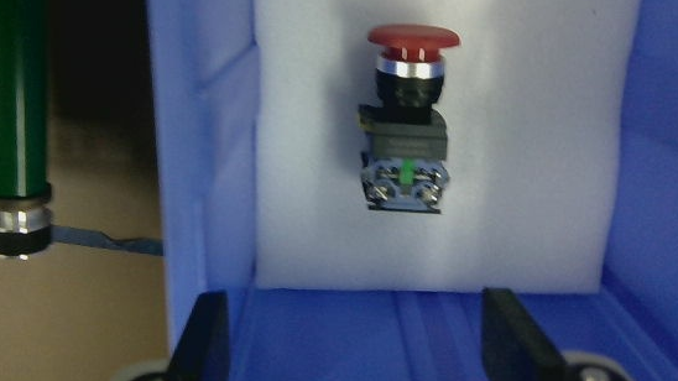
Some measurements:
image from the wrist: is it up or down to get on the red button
It's up.
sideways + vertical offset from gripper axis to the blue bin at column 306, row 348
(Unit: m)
Jog 0.014 m left and 0.060 m down.
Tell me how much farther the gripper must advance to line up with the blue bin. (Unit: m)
About 0.090 m along the axis.
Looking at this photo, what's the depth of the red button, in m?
Close to 0.231 m.
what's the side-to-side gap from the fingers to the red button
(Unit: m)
Best guess: 0.027 m right.
